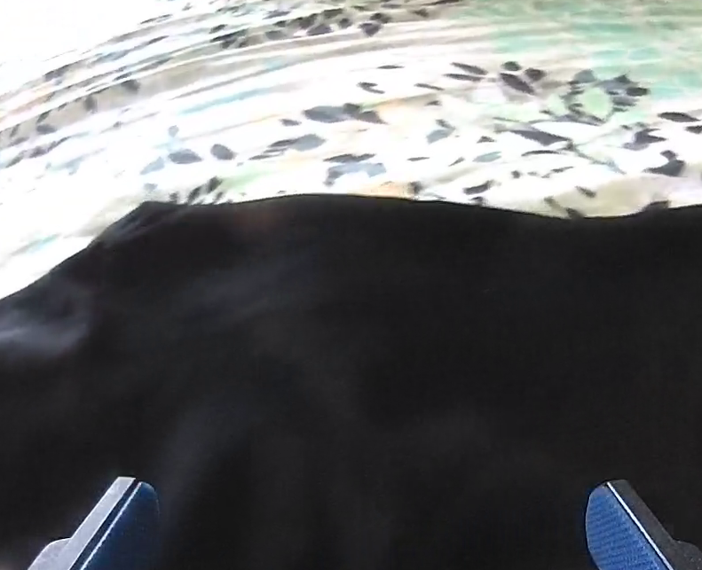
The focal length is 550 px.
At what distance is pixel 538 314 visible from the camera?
0.690 feet

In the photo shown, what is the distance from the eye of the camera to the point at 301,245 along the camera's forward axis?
0.227 meters

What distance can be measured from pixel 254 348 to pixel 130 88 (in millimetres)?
401

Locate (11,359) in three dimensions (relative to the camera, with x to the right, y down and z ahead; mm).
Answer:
(-141, 28, 194)

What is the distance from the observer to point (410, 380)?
0.192 m

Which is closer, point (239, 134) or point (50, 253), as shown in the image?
point (50, 253)

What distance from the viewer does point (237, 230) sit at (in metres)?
0.237

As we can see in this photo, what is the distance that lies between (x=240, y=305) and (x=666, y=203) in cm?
23.4

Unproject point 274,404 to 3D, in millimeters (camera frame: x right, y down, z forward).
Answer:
(-27, 41, 187)

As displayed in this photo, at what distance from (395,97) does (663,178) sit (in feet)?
0.667

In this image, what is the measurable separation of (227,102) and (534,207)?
270 millimetres

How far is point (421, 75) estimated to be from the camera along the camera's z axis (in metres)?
0.427

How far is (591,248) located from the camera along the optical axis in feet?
0.774

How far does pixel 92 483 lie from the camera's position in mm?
164

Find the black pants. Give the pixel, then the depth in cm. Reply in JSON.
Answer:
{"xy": [376, 401], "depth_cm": 18.7}

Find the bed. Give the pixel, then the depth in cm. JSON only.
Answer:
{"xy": [341, 99], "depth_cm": 40.4}

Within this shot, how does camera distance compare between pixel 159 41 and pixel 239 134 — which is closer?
pixel 239 134

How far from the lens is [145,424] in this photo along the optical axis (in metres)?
0.181

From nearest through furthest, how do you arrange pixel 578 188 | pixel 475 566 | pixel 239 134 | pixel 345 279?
pixel 475 566
pixel 345 279
pixel 578 188
pixel 239 134
